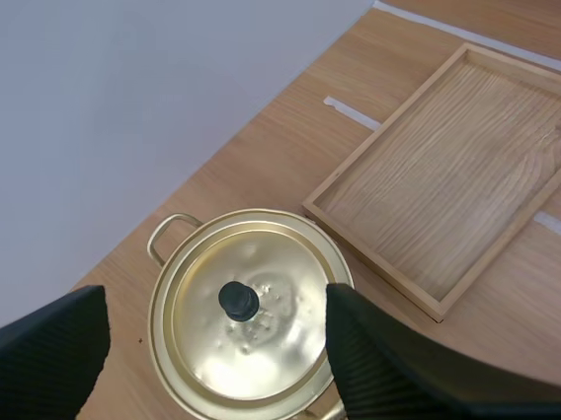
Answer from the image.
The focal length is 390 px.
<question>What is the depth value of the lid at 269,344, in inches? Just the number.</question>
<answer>11</answer>
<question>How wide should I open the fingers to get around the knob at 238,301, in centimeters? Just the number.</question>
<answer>3</answer>
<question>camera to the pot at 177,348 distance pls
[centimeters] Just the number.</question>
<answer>30</answer>
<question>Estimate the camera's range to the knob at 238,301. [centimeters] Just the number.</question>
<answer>27</answer>
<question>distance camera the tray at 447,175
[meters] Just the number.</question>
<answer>0.37</answer>
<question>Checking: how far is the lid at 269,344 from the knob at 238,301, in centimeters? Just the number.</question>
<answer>4</answer>
